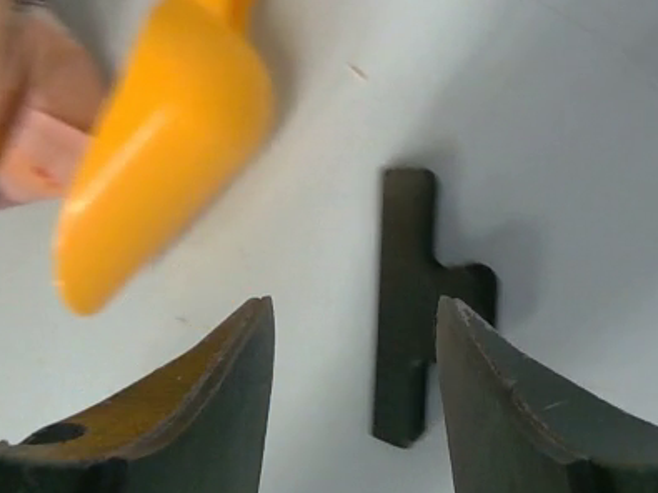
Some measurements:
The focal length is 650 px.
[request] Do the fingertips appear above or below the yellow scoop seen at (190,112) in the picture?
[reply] below
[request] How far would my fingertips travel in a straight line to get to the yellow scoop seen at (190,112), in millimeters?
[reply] 98 millimetres
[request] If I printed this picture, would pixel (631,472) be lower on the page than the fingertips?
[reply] yes
